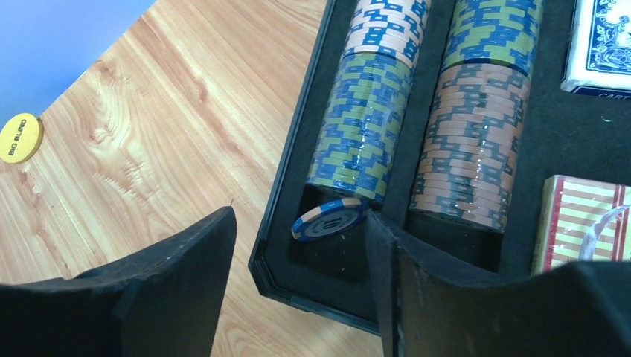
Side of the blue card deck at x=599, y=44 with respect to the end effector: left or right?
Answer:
To line up with the blue card deck at x=599, y=44, the gripper must shift right.
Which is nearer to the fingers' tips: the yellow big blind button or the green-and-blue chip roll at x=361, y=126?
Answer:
Out of the yellow big blind button and the green-and-blue chip roll at x=361, y=126, the TCP is closer to the green-and-blue chip roll.
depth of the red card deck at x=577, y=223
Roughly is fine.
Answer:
From where the picture was taken, the red card deck at x=577, y=223 is about 5 inches away.
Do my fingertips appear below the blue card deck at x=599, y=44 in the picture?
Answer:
Yes.
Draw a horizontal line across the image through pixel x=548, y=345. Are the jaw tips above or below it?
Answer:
In the image, the jaw tips are above pixel x=548, y=345.
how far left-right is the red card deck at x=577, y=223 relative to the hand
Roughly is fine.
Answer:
The side-to-side move that centers the gripper on the red card deck at x=577, y=223 is 4 inches to the right.
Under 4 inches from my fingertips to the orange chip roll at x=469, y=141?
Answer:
Yes.
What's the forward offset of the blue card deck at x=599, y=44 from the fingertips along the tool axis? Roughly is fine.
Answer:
Counting only the direction the gripper points, the blue card deck at x=599, y=44 is ahead of the jaw tips by 2 inches.
